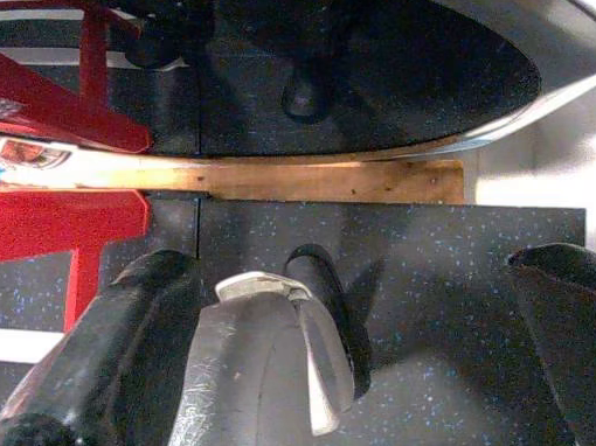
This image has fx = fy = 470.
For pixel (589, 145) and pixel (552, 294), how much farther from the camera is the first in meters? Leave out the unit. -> 0.521
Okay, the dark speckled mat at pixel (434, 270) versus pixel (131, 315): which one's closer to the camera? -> pixel (131, 315)
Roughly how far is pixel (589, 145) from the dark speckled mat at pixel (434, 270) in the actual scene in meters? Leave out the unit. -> 0.252
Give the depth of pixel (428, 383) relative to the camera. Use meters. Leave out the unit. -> 0.607
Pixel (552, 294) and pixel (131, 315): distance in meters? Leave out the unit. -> 0.072
